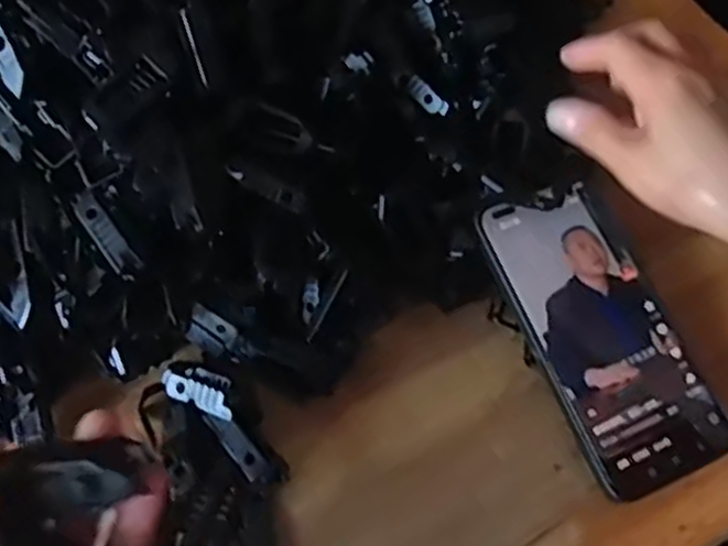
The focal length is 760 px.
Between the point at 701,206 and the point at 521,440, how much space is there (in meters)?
0.149

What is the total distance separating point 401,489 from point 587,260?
15.6 centimetres

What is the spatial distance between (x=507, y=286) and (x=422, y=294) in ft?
0.151

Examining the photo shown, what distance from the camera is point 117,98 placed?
342 mm

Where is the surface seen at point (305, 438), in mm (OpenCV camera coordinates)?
(-29, 82, 390)

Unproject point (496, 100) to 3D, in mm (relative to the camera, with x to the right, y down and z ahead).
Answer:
(77, -102, 434)

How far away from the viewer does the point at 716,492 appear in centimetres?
39.0

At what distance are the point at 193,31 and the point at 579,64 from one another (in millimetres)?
203

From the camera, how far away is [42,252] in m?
0.364

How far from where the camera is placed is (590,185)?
431mm

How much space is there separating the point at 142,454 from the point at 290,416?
0.241 feet

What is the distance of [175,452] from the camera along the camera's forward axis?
0.361m

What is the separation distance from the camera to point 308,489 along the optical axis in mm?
379

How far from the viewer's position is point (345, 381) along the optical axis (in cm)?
40.8

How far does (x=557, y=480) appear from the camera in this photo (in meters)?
0.392

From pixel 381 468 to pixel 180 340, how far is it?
12.3 cm

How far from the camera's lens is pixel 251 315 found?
399 mm

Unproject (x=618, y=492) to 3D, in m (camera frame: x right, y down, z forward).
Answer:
(0.123, 0.104, 0.380)
